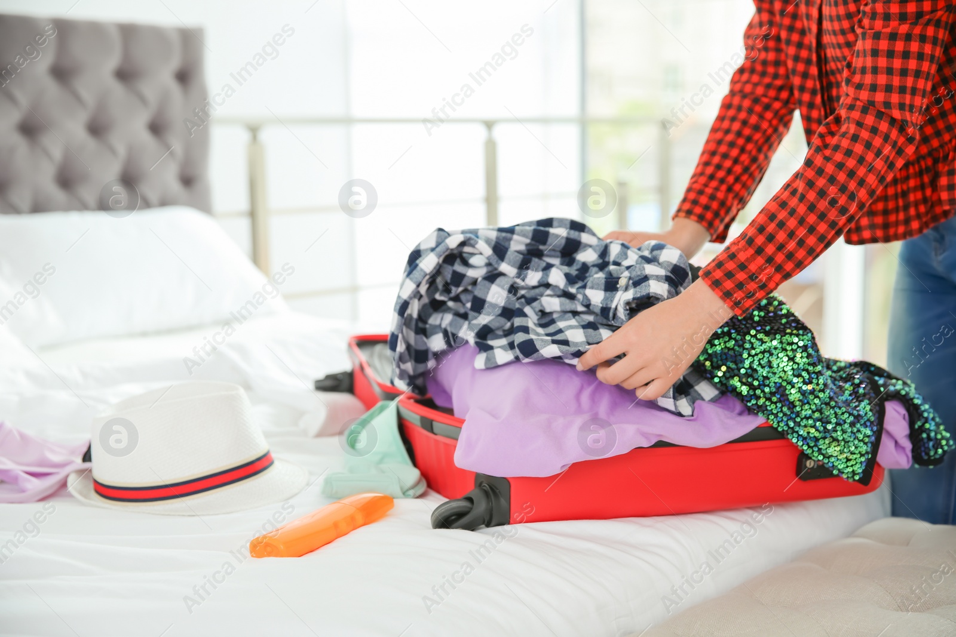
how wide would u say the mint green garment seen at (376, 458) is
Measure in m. Approximately 0.124 meters
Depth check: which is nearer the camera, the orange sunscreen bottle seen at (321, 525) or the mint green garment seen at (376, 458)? The orange sunscreen bottle
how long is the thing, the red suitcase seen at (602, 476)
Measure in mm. Approximately 680 millimeters
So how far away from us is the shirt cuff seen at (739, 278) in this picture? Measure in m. Approximately 1.263 meters
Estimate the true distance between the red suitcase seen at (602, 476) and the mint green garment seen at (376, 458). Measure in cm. Approximately 32.2 centimeters
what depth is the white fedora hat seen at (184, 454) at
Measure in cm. Approximately 133.7 centimeters
